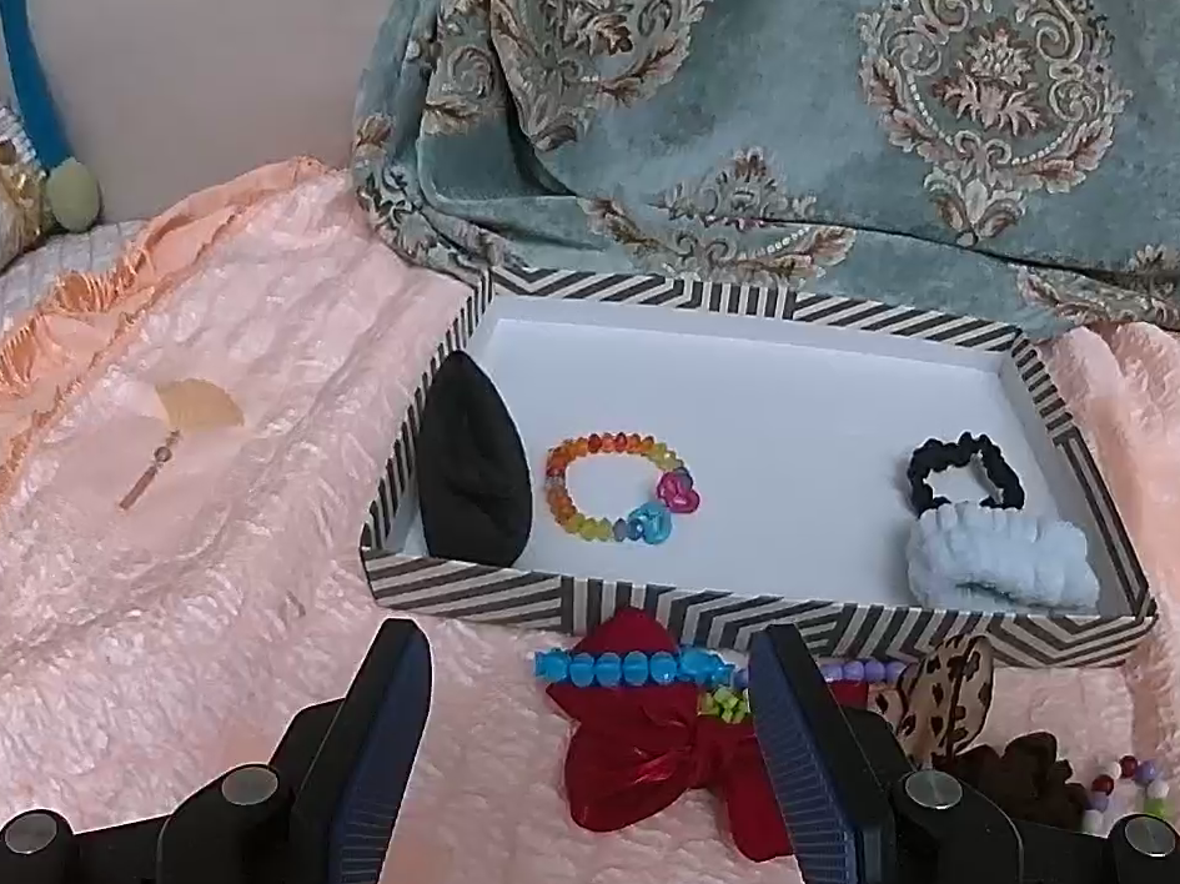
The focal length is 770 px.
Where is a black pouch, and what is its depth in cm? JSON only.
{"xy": [478, 462], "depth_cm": 31.5}
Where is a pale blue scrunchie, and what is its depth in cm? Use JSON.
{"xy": [1003, 562], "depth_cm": 27.5}
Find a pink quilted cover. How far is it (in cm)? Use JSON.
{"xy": [98, 581], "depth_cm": 30.3}
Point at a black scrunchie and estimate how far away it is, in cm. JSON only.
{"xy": [965, 475], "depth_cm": 36.5}
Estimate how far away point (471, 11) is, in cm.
46.8
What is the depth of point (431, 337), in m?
0.432
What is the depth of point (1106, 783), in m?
0.228
